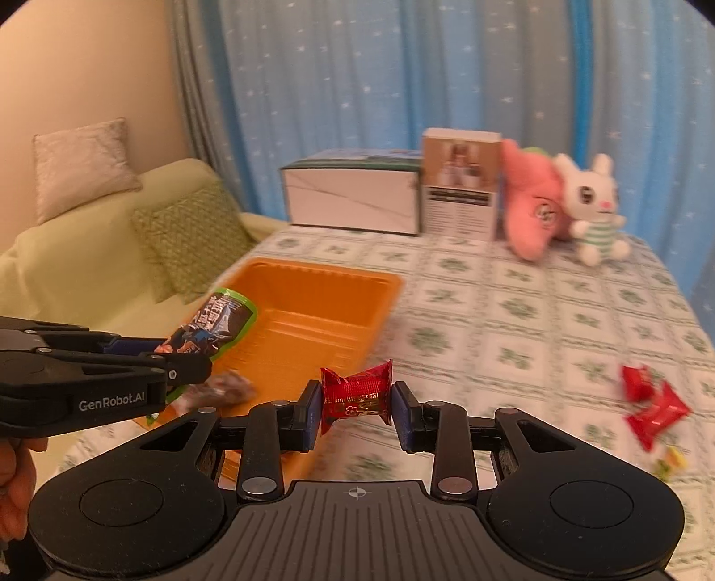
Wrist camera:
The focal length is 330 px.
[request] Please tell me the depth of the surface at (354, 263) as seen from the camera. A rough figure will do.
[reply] About 53 cm
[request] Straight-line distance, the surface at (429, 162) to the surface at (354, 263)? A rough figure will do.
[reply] About 22 cm
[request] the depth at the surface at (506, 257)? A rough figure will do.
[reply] About 51 cm
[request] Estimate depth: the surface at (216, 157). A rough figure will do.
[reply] About 131 cm
